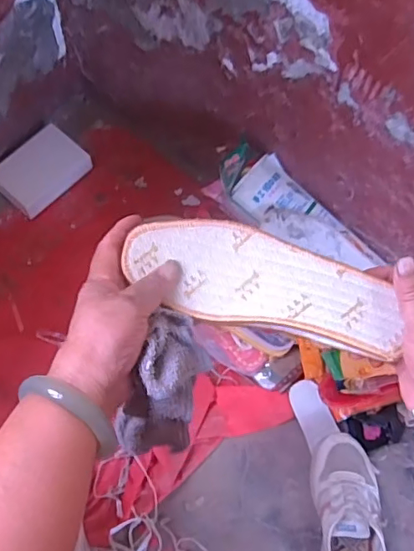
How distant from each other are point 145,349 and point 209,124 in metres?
0.62

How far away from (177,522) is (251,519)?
111 millimetres

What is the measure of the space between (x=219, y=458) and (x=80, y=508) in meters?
0.52

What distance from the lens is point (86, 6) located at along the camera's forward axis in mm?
888

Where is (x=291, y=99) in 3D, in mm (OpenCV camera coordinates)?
(108, -224, 753)

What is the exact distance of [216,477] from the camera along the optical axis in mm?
775

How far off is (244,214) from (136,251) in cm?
41.7

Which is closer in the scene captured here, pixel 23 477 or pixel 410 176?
pixel 23 477

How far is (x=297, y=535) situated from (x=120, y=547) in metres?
0.26

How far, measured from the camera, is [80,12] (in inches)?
36.00

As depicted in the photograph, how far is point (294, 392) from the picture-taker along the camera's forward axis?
0.81 meters

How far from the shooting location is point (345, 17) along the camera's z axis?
2.038 feet

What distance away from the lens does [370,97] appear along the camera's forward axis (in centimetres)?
67.1

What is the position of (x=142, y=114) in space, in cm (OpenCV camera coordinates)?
(-12.0, -27.9, 101.1)

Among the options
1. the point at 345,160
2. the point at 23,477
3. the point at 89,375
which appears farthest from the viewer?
the point at 345,160

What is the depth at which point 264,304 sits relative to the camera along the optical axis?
1.281 feet

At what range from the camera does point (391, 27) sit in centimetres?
59.8

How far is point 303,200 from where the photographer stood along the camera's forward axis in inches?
32.51

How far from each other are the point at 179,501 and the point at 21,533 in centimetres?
54.2

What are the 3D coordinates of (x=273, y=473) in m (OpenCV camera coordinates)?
(0.101, 0.308, 0.785)

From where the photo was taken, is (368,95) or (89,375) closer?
(89,375)

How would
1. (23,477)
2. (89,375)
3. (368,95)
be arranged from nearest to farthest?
(23,477) < (89,375) < (368,95)

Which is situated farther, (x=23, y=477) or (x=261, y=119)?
(x=261, y=119)
